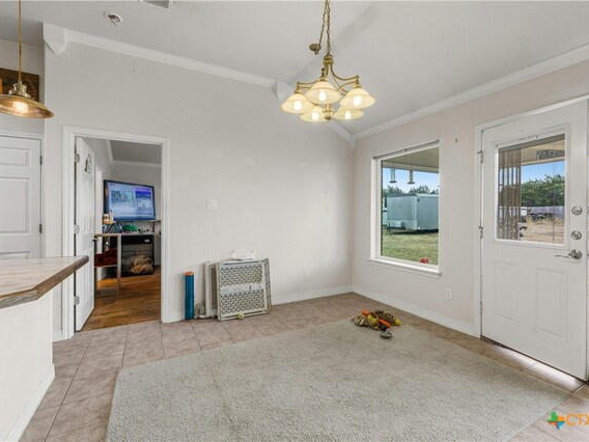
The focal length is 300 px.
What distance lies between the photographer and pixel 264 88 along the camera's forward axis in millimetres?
4070

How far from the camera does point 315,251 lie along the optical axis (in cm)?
451

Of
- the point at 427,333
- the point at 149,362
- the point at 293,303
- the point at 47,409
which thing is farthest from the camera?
the point at 293,303

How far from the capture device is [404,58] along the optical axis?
3029 mm

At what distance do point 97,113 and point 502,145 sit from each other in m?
4.12

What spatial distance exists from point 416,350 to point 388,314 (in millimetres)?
717

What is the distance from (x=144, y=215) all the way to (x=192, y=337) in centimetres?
450

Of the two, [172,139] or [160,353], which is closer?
[160,353]

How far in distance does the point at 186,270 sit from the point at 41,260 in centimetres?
175

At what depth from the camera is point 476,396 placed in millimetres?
2018

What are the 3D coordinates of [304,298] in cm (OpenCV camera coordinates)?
(15, 115, 440)

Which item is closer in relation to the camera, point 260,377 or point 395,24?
point 260,377

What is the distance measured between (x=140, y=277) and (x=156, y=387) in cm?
427

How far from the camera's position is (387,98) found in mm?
3654

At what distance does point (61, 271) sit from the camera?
62.7 inches

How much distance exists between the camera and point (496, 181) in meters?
2.86

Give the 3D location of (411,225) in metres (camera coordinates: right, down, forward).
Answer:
(1.65, 0.07, 4.12)

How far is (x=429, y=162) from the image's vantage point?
380 cm

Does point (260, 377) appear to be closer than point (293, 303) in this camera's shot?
Yes

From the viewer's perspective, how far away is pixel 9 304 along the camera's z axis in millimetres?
1123

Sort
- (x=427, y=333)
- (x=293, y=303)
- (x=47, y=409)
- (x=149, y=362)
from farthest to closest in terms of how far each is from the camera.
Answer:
(x=293, y=303) > (x=427, y=333) > (x=149, y=362) > (x=47, y=409)

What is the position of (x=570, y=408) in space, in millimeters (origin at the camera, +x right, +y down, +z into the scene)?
(1829, 1238, 1901)

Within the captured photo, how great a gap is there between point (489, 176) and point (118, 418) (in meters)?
3.60
